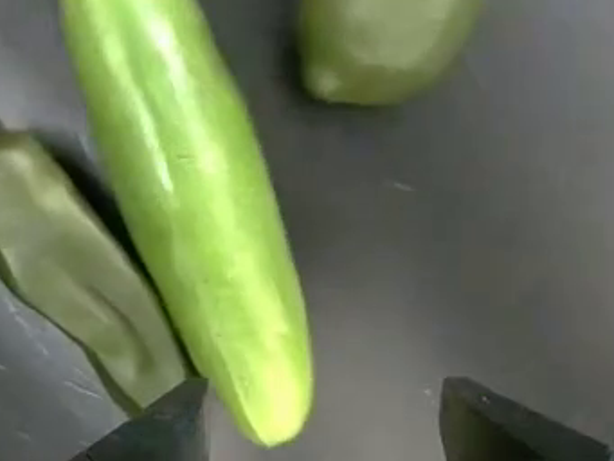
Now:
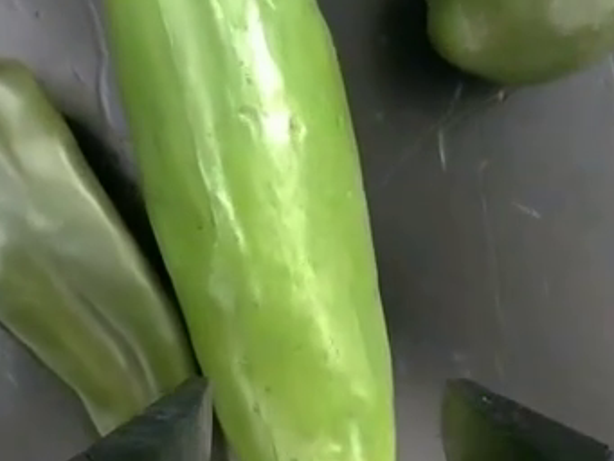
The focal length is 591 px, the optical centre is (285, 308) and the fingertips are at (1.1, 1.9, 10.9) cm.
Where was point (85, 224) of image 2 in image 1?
[86, 239]
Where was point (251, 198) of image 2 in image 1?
[194, 212]
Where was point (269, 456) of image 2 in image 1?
[227, 381]
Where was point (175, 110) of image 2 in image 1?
[137, 162]
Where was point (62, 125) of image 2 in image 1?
[62, 174]
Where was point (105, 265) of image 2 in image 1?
[102, 264]
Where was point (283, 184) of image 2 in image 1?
[214, 200]
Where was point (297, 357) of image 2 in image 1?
[235, 312]
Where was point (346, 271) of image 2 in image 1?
[263, 251]
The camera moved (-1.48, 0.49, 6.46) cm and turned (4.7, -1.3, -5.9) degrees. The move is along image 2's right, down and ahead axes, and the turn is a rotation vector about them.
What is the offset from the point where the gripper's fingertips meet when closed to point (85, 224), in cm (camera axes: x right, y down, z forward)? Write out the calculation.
Same point in image 1: (86, 239)
Lens distortion: small
Corrected for the turn = (86, 239) rotated by (-4.7, 1.3, 5.9) degrees = (108, 269)
Disparity in y = 269 - 224 = 45 px
Pixels from centre = 269 - 308 = -39 px
Depth = (focal length * move down - pixels from centre * move ahead) / disparity = (591 * 0.49 - (-39) * 6.46) / 45 = (289.59 - (-251.94)) / 45 = 541.53 / 45 = 12.0 cm
Right of the camera = (x - centre x) * depth / focal length = (85 - 285) * 12.0 / 591 = -4.1 cm
Down from the camera = (y - centre y) * depth / focal length = (224 - 308) * 12.0 / 591 = -1.7 cm
Offset = (right, down, depth) - fingertips = (-4.1, -1.7, 12.0) - (1.1, 1.9, 10.9) = (-5.2, -3.6, 1.1) cm
Is that point where the fingertips would close? no
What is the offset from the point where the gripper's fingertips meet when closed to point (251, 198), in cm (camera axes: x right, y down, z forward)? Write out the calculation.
Same point in image 1: (194, 212)
Lens distortion: small
Corrected for the turn = (194, 212) rotated by (-4.7, 1.3, 5.9) degrees = (216, 253)
Disparity in y = 253 - 198 = 55 px
Pixels from centre = 253 - 308 = -55 px
Depth = (focal length * move down - pixels from centre * move ahead) / disparity = (591 * 0.49 - (-55) * 6.46) / 55 = (289.59 - (-355.3)) / 55 = 644.89 / 55 = 11.7 cm
Right of the camera = (x - centre x) * depth / focal length = (251 - 285) * 11.7 / 591 = -0.7 cm
Down from the camera = (y - centre y) * depth / focal length = (198 - 308) * 11.7 / 591 = -2.2 cm
Offset = (right, down, depth) - fingertips = (-0.7, -2.2, 11.7) - (1.1, 1.9, 10.9) = (-1.8, -4.1, 0.8) cm
Is that point where the fingertips would close? no
